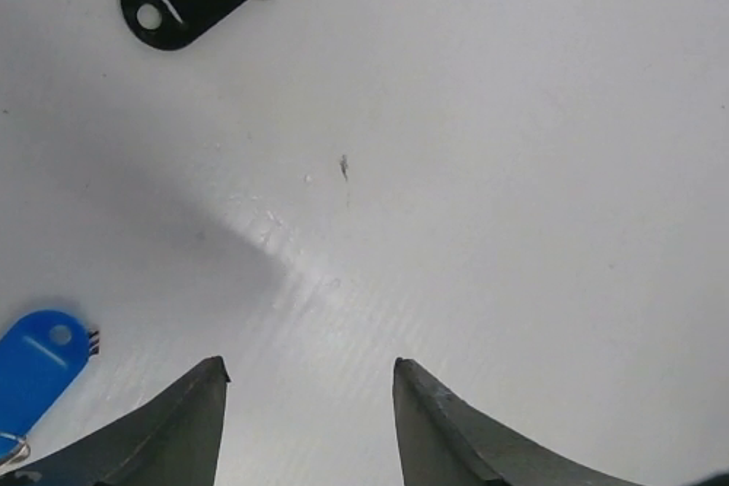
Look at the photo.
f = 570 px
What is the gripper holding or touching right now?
Nothing that can be seen

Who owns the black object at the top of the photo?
Can't tell from the photo

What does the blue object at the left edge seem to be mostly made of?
It seems to be mostly made of plastic.

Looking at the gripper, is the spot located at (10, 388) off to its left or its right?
Left.

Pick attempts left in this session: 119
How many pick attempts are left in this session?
There are 119 pick attempts left.

